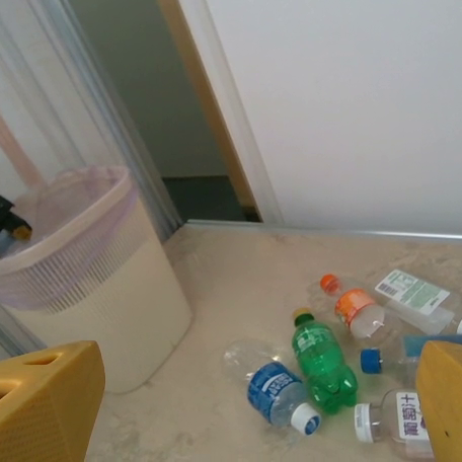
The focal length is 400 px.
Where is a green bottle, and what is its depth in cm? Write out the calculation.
Pixel: (332, 383)
Opposite edges: (300, 367), (342, 351)
Size in the image = sqrt((342 - 300)^2 + (367 - 351)^2) = 45 px
True size: about 5.8 cm
Distance from the camera = focal length * true size / size in the image = 400 * 5.8 / 45 = 51.6 cm
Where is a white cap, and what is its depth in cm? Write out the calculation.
Pixel: (305, 418)
Opposite edges: (295, 409), (315, 429)
Size in the image = sqrt((315 - 295)^2 + (429 - 409)^2) = 28 px
True size: about 3.3 cm
Distance from the camera = focal length * true size / size in the image = 400 * 3.3 / 28 = 47.1 cm
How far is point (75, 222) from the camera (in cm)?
51.0
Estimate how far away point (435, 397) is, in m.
0.086
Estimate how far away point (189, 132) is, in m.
3.094
